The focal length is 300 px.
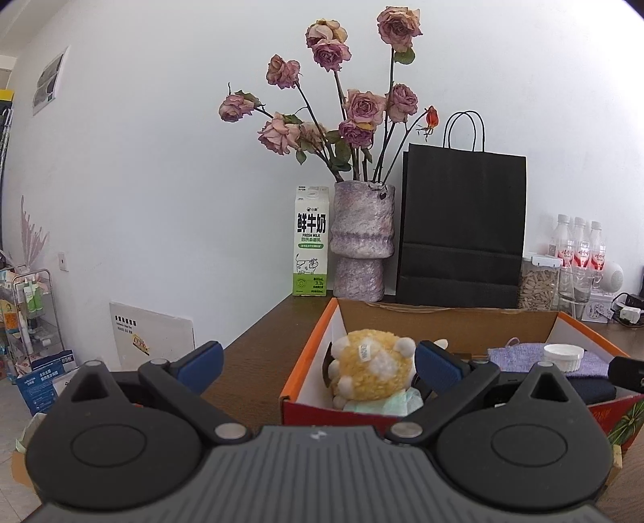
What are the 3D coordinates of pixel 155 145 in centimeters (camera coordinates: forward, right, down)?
(78.7, -51.6, -39.0)

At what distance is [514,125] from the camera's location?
21.91 inches

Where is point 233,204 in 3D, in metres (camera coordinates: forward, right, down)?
(0.759, -0.228, -0.170)

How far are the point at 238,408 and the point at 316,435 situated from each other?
0.24 m

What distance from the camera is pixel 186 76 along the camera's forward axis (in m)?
0.72

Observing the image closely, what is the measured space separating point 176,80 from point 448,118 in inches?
31.58

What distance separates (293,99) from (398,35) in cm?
38.3

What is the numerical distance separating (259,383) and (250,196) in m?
0.55

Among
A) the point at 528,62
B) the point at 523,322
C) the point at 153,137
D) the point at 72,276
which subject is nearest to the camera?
the point at 523,322

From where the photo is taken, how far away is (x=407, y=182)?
554 millimetres

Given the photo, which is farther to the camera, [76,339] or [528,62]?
[76,339]

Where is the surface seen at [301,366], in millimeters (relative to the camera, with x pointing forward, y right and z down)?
(203, -13, 68)

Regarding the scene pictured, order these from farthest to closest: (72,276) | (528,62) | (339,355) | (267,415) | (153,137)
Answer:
(72,276) > (153,137) > (528,62) > (267,415) > (339,355)

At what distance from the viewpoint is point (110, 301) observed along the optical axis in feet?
3.12

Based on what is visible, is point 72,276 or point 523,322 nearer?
point 523,322

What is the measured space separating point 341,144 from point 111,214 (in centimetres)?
85.0

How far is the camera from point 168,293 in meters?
0.86

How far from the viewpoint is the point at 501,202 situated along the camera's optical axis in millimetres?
506

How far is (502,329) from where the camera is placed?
13.65 inches

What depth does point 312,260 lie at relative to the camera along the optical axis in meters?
0.63

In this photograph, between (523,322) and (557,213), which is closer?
(523,322)

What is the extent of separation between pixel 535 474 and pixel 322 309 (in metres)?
0.54

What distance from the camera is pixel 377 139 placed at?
0.60 meters
